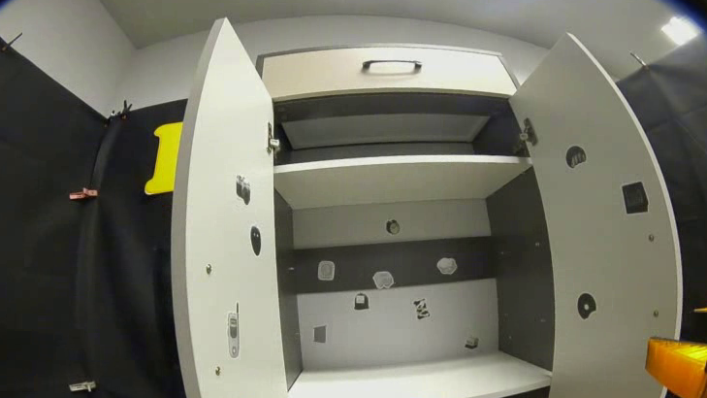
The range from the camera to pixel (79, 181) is 79.1 centimetres.
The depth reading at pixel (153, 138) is 99.1 centimetres.
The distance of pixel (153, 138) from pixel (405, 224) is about 97.4 centimetres.
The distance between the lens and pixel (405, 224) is 75.8 centimetres.
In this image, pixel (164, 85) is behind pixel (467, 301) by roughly 42.1 centimetres.
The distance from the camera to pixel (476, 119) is 69.7 centimetres.
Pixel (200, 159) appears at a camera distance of 25.2 centimetres.
